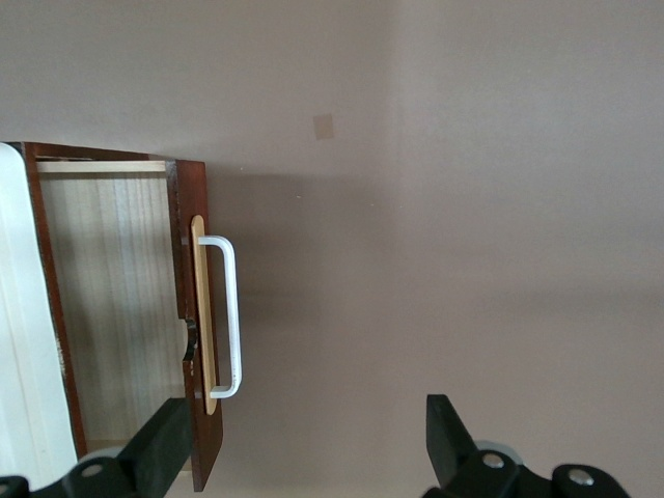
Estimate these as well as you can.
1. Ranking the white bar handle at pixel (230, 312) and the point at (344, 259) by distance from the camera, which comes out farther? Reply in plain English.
Depth comparison of the white bar handle at pixel (230, 312) and the point at (344, 259): the farther is the point at (344, 259).
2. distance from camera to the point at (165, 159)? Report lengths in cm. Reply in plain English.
The point at (165, 159) appears at a camera distance of 51.9 centimeters.
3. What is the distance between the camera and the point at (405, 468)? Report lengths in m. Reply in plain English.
The z-distance from the camera to the point at (405, 468) is 0.613 meters.
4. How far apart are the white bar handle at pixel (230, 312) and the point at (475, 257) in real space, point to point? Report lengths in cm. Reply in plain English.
The straight-line distance between the white bar handle at pixel (230, 312) and the point at (475, 257) is 32.7 centimeters.
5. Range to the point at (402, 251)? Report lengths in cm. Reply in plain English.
From where the picture was taken, the point at (402, 251) is about 53.9 centimeters away.
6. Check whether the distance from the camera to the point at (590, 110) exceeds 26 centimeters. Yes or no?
yes
